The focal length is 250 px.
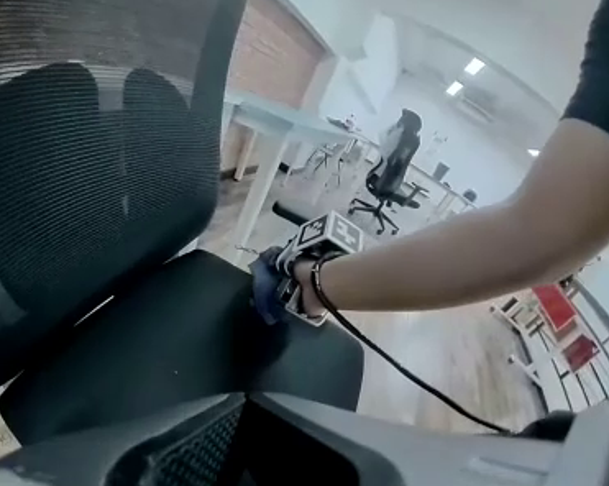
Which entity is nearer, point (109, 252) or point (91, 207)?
point (91, 207)

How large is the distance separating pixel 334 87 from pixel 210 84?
274.6cm

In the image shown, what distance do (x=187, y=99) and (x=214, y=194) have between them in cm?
17.3

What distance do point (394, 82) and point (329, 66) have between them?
3248 millimetres

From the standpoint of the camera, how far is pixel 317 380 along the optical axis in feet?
1.288

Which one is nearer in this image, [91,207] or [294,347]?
[91,207]

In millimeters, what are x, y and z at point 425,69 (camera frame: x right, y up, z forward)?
(2606, 3497, 4580)

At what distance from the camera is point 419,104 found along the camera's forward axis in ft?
15.840

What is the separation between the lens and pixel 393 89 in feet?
15.913

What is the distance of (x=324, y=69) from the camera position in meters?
2.382

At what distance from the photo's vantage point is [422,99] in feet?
15.677

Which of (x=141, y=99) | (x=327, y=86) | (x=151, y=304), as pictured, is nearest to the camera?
(x=141, y=99)

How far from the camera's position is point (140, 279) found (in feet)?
1.180

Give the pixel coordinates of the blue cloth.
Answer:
(273, 288)

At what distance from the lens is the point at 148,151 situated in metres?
0.246

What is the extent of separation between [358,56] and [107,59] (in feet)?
10.048

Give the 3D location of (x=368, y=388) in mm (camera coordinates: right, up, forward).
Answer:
(345, -702, 1127)

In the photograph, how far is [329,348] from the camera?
459 millimetres
